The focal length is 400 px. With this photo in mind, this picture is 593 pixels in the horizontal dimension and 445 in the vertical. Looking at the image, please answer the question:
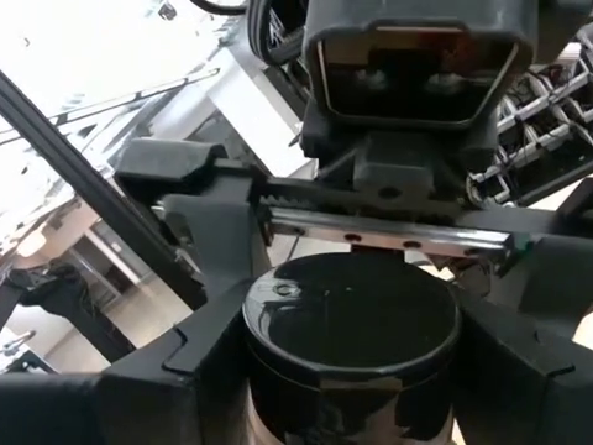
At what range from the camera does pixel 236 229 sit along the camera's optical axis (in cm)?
12.0

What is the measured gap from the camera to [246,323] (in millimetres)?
79

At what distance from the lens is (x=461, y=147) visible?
0.121 metres

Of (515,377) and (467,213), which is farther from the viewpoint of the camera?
(467,213)

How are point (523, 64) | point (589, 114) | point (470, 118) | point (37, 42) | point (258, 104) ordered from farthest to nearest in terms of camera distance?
point (258, 104)
point (37, 42)
point (589, 114)
point (470, 118)
point (523, 64)

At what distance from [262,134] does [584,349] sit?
524.3cm

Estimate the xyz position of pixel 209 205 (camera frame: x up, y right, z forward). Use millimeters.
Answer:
(5, -26, 120)

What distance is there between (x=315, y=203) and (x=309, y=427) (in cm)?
7.8

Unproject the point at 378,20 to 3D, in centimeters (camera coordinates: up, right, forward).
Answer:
(4.4, 1.8, 8.7)

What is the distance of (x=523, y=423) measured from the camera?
6.3 centimetres

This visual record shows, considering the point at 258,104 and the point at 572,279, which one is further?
the point at 258,104

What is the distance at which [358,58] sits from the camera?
9.9 cm

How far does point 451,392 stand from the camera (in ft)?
0.263

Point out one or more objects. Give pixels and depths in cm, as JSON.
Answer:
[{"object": "lid", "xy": [351, 312], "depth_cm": 8.2}]

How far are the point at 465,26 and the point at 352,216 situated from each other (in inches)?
2.71

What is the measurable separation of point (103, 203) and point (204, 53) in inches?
199.39

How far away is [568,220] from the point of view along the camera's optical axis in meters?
0.125

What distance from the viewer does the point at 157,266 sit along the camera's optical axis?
1.939ft
